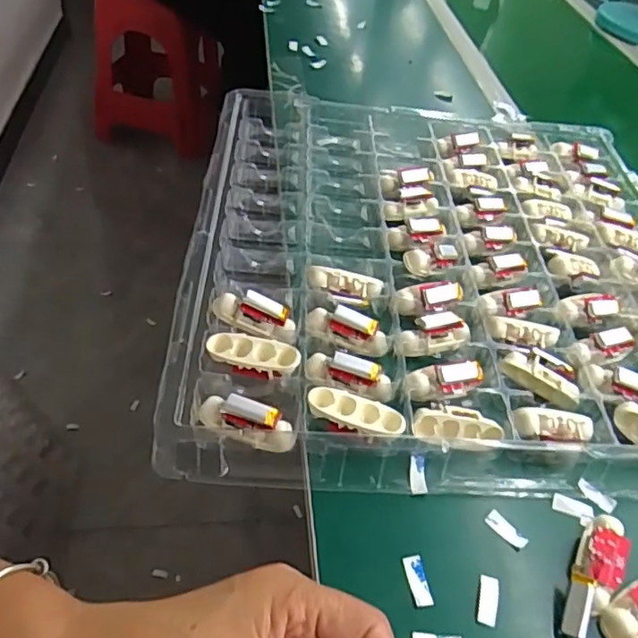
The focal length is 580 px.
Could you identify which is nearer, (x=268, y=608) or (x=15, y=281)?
(x=268, y=608)

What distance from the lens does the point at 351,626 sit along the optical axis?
0.742 feet

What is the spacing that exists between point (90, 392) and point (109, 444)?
0.156m

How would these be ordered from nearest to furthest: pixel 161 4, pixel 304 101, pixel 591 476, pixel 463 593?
pixel 463 593, pixel 591 476, pixel 304 101, pixel 161 4

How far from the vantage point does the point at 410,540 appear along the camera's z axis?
34.5cm

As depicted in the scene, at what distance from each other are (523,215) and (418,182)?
0.110 meters

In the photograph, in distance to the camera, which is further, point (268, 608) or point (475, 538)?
point (475, 538)

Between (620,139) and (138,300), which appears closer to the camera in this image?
(620,139)

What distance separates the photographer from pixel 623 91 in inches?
44.85

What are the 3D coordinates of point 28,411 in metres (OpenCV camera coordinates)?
(-0.541, 0.173, 1.102)

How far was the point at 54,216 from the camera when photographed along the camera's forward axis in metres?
1.679

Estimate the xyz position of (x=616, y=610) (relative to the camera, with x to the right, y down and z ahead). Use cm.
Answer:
(17.0, 16.7, 31.8)

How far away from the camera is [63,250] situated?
5.149 feet

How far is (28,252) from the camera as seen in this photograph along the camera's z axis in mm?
1567

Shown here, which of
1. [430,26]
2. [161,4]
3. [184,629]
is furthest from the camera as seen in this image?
[161,4]

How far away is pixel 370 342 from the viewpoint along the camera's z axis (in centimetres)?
43.0

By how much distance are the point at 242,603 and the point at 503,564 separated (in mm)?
186

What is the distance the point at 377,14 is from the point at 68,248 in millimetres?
978

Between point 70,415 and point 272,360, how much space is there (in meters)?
0.959

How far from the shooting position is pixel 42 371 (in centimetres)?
128.2

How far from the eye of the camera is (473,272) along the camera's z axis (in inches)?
19.52

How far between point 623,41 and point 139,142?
4.759 ft

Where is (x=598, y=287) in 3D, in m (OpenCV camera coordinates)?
(0.251, -0.028, 0.505)
